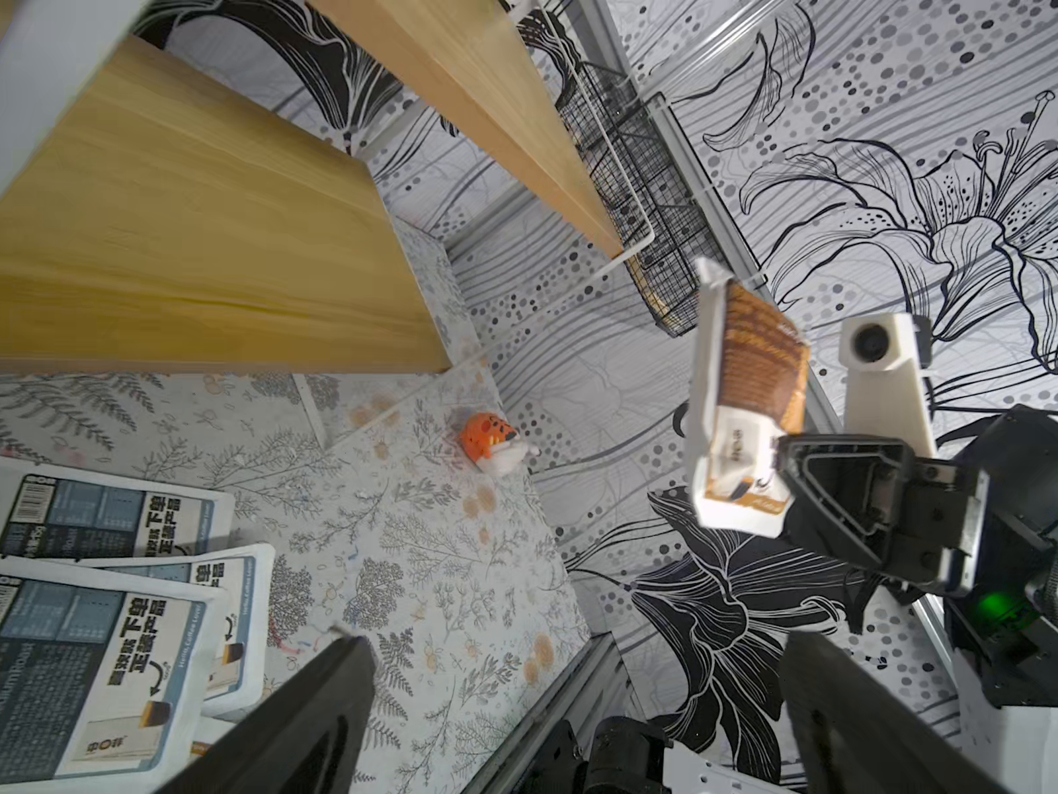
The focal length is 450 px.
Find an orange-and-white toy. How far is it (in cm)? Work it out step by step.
Position in the image: (494, 444)
Edge pixels: (466, 423), (518, 466)
Apparent size = √((518 - 466)² + (466 - 423)²) = 67 px
Actual size ≈ 9.0 cm
Depth = focal length × actual size / apparent size = 450 × 9.0 / 67 = 60.4 cm
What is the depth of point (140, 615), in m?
0.253
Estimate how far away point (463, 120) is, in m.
0.152
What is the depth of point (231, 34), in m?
0.462
